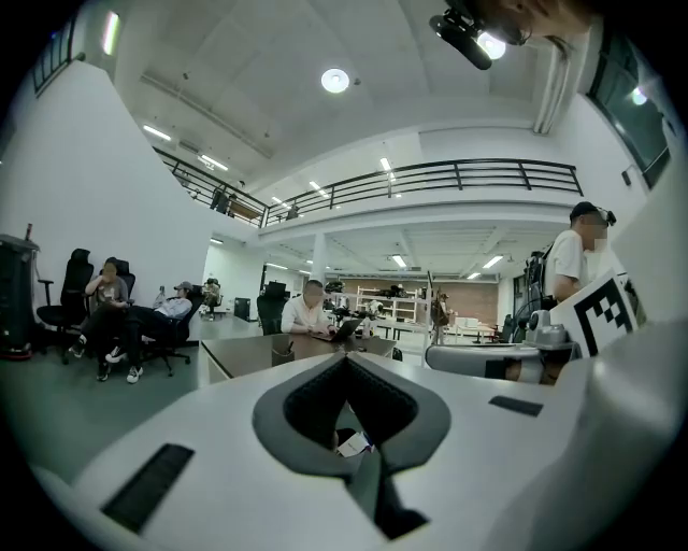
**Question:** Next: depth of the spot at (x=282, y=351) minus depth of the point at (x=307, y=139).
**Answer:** -11.1 feet

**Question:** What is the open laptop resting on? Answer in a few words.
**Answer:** on a desk

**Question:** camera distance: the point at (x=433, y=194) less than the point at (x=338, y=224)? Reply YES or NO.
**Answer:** YES

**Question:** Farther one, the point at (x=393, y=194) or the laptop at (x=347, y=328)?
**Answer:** the point at (x=393, y=194)

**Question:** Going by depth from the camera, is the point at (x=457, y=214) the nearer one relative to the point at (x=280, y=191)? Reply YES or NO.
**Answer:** YES

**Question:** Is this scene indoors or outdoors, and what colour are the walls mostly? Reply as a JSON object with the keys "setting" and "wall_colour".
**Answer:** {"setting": "indoors", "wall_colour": "white"}

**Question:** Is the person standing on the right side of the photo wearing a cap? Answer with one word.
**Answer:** Yes

